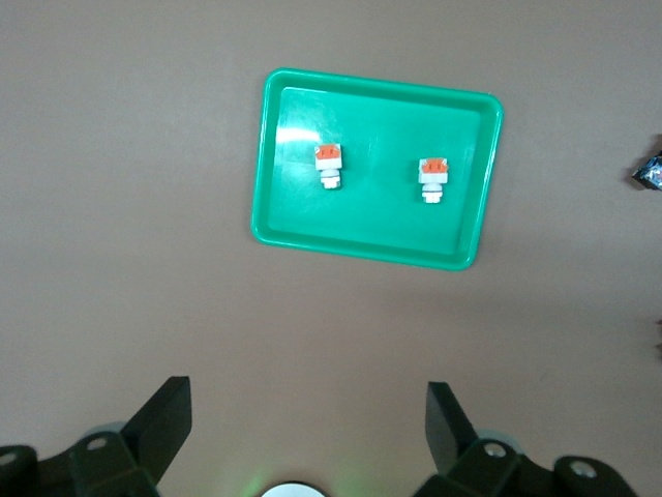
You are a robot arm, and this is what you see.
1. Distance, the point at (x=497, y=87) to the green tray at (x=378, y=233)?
distance from the point at (x=497, y=87) to the green tray at (x=378, y=233) is roughly 269 mm
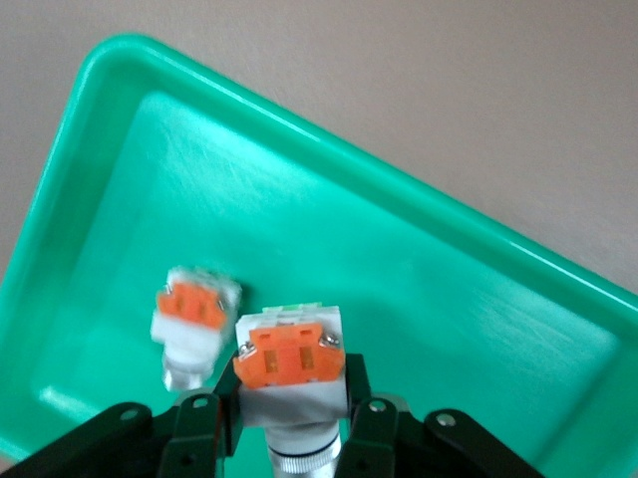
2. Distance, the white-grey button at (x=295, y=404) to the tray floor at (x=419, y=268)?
distance from the white-grey button at (x=295, y=404) to the tray floor at (x=419, y=268) is roughly 112 mm
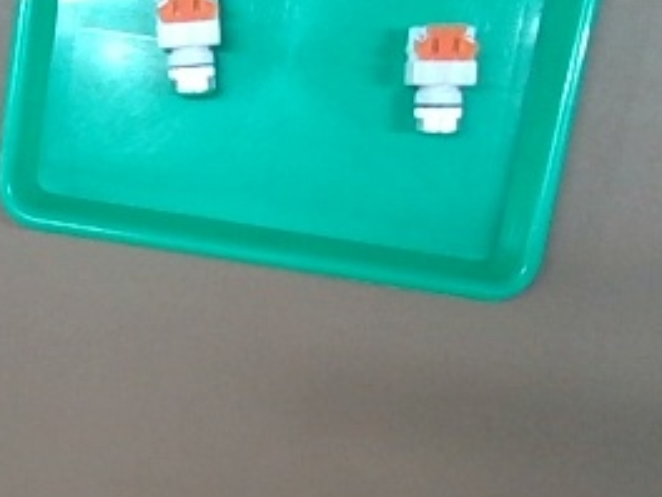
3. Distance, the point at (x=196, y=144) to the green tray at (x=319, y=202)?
distance from the point at (x=196, y=144) to the green tray at (x=319, y=202) is roughly 86 mm
